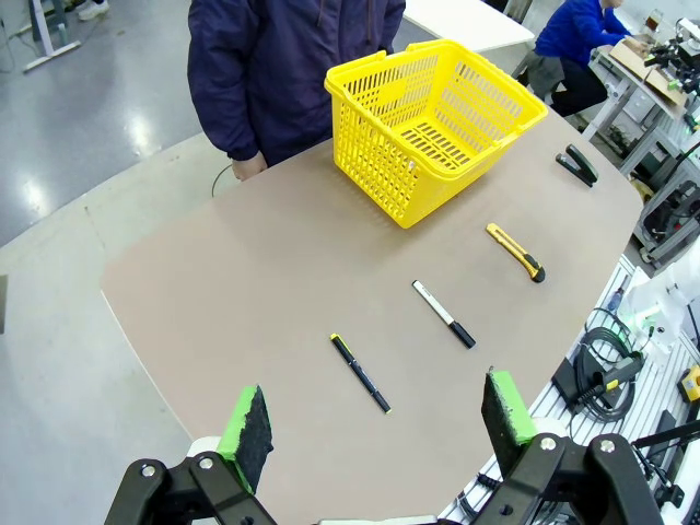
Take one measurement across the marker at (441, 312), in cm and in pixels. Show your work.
Physical span ≈ 13.5 cm
Opposite edges: (413, 283), (473, 346)
Span in the image = √((473 - 413)² + (346 - 283)²) = 87 px
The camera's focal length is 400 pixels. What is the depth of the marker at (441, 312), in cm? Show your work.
Depth = focal length × physical span / span in the image = 400 × 13.5 / 87 = 62.1 cm
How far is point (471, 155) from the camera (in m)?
0.784
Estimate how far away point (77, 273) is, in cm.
141.0
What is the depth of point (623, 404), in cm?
72.7
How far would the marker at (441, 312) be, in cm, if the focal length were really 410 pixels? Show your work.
Depth = focal length × physical span / span in the image = 410 × 13.5 / 87 = 63.6 cm
